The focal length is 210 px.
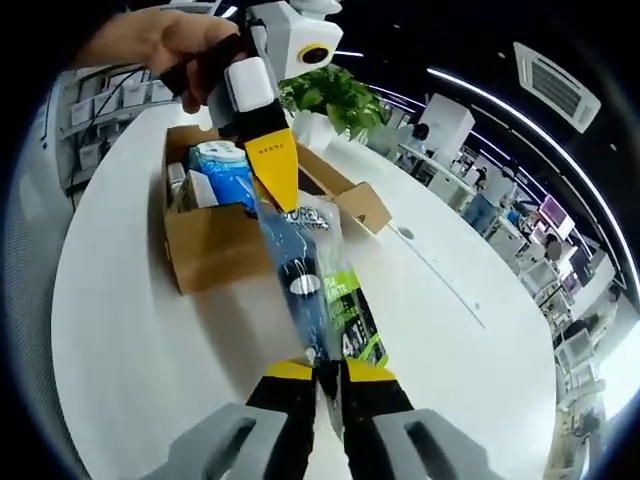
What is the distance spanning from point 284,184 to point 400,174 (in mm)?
891

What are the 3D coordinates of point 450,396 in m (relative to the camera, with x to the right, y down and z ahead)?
(0.145, 0.164, 0.180)

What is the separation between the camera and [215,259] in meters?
0.162

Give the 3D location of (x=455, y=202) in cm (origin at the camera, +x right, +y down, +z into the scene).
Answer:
(193.7, -85.4, 272.5)

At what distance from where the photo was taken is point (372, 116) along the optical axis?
52.2 cm

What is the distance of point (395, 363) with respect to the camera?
0.196 metres

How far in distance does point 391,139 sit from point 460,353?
374.5 cm

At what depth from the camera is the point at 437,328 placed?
255 mm

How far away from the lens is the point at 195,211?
0.118 metres

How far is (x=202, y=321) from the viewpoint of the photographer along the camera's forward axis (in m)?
0.157

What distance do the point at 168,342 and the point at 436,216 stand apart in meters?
0.720

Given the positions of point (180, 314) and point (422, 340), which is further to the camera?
point (422, 340)

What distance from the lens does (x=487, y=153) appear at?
13.820 ft

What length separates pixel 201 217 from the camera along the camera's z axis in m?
0.125

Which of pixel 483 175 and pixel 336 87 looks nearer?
pixel 336 87

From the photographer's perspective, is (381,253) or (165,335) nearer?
(165,335)

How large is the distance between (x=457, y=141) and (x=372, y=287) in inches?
233.04

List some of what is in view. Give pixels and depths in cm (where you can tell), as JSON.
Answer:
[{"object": "white worktop", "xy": [130, 330]}, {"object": "open shoe box", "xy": [205, 245], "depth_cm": 14.4}]
